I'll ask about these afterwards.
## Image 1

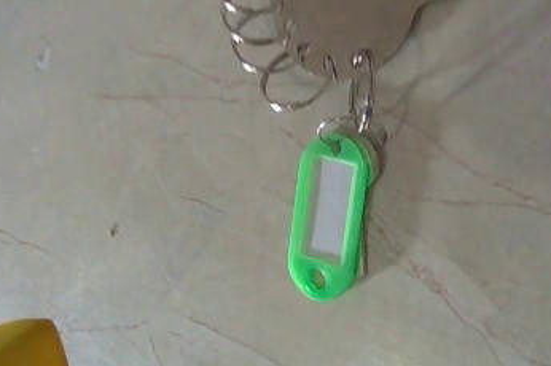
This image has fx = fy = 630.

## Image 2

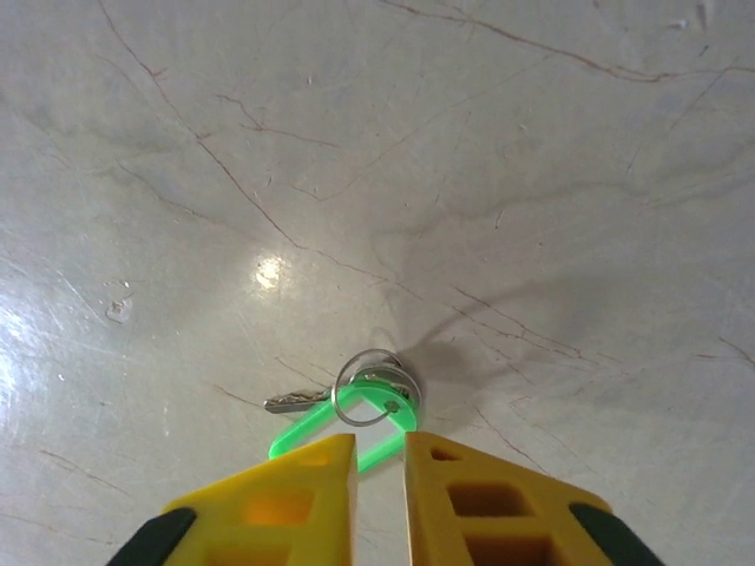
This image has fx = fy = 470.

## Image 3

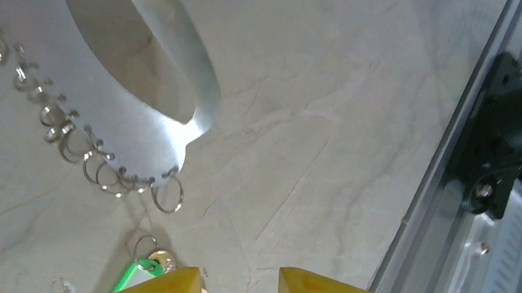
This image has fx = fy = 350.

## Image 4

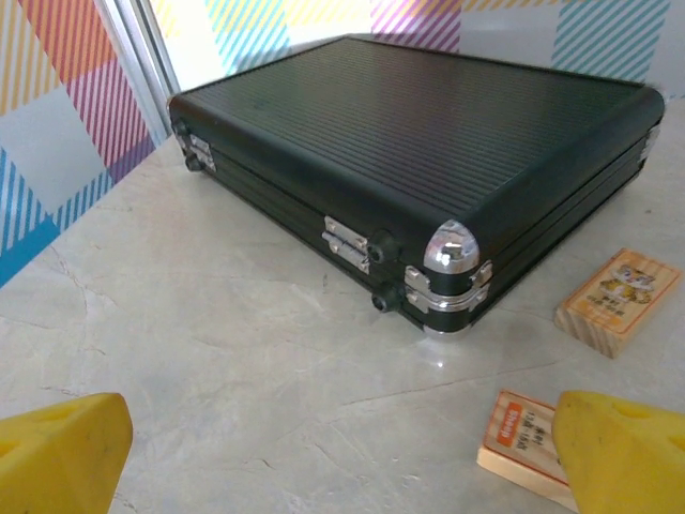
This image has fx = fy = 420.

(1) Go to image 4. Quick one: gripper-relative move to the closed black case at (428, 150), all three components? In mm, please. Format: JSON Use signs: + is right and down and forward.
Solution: {"right_mm": 47, "down_mm": -27, "forward_mm": 151}
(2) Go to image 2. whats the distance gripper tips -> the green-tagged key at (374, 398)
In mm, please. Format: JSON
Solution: {"answer_mm": 21}
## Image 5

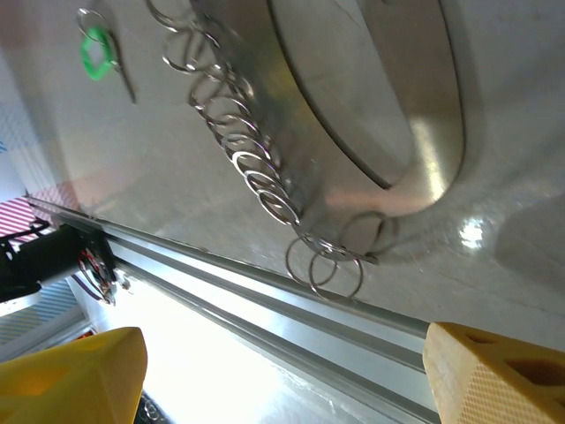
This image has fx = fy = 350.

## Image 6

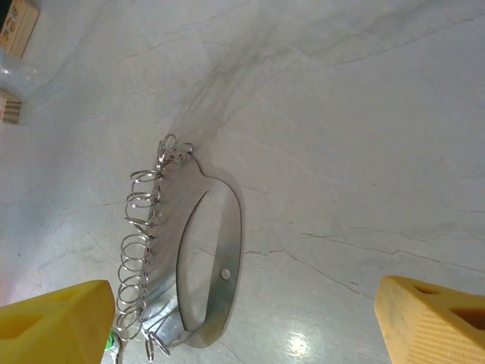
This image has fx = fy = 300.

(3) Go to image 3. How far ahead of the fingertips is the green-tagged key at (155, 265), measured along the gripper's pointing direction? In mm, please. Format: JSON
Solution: {"answer_mm": 81}
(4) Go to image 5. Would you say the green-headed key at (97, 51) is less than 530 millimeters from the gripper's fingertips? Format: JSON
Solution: {"answer": true}
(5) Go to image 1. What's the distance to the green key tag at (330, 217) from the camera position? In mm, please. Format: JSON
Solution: {"answer_mm": 183}
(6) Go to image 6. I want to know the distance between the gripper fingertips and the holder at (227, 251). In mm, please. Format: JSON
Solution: {"answer_mm": 110}
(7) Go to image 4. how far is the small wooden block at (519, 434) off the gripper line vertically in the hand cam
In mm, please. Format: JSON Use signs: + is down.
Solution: {"down_mm": 52}
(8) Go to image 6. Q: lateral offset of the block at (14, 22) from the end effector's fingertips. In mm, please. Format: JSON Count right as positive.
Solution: {"right_mm": -245}
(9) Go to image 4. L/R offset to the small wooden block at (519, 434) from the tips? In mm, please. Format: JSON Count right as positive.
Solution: {"right_mm": 66}
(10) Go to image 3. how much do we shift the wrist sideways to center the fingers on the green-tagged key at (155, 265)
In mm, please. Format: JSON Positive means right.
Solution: {"right_mm": -47}
